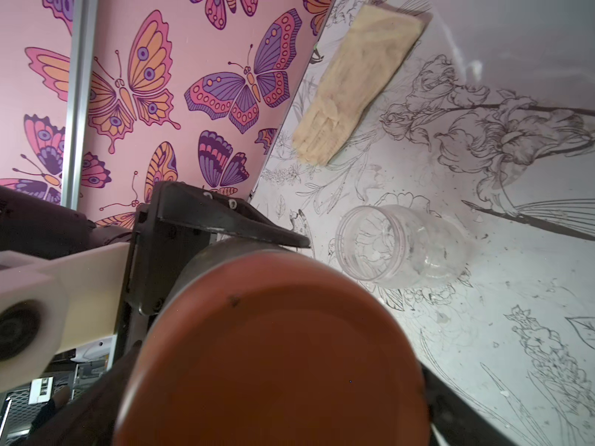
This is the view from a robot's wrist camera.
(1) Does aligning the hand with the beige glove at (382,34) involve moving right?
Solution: yes
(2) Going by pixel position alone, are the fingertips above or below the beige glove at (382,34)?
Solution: below
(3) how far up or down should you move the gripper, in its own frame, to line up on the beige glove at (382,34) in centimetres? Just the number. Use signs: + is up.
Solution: +15
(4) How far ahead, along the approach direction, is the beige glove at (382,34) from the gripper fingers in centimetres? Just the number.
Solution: 38
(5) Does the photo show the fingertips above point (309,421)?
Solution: yes
